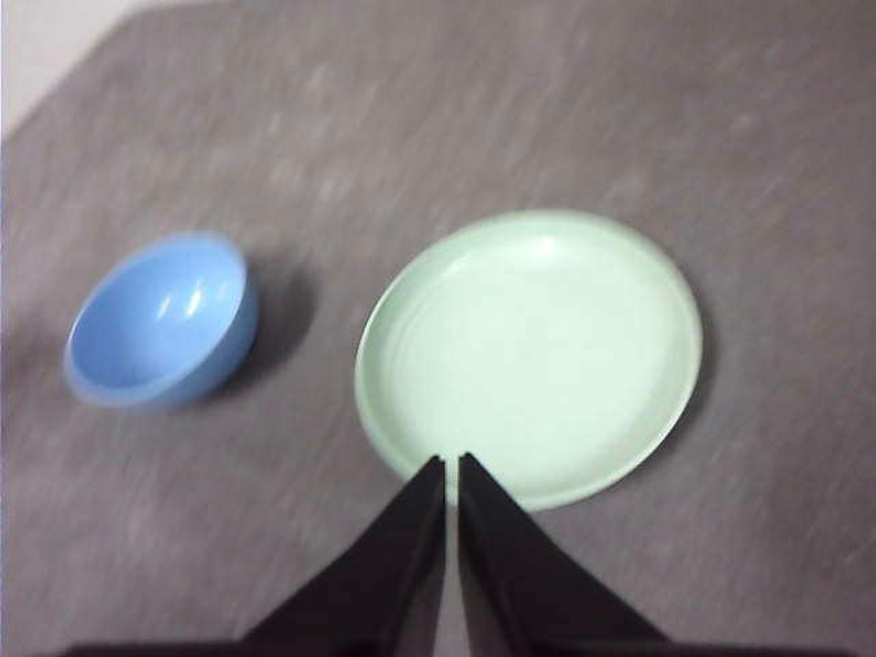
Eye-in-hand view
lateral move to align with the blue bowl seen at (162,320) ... 220 millimeters left
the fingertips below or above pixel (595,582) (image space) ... above
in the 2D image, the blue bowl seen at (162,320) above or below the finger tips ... above
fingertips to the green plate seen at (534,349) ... 263 millimeters
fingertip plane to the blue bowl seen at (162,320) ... 341 millimeters
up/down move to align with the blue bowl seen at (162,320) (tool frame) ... 96 millimeters down
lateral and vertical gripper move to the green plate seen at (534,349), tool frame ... 52 millimeters right; 79 millimeters down
